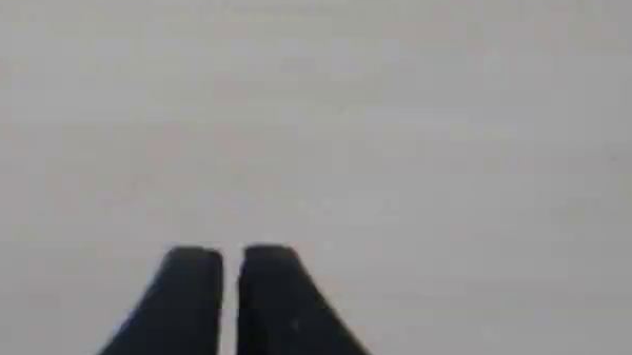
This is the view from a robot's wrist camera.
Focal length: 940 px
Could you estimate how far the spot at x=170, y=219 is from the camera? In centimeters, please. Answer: 38 cm.
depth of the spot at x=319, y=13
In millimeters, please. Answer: About 541 mm from the camera.
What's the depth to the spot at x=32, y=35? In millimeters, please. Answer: 480 mm.
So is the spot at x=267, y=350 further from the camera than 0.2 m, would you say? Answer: nope
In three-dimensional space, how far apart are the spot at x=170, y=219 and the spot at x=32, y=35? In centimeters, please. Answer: Straight line: 16 cm.
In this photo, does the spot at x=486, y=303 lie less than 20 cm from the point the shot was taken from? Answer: nope
